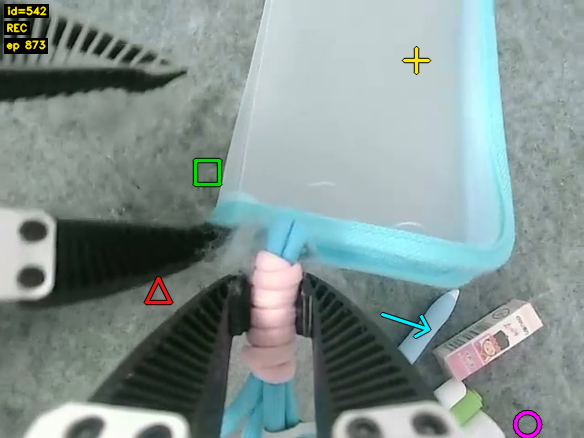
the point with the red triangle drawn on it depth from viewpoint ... 22 cm
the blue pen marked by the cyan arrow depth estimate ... 23 cm
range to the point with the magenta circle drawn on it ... 24 cm
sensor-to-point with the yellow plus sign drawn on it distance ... 25 cm
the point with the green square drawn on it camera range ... 23 cm
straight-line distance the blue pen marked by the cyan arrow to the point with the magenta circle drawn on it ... 8 cm
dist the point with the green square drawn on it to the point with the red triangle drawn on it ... 7 cm
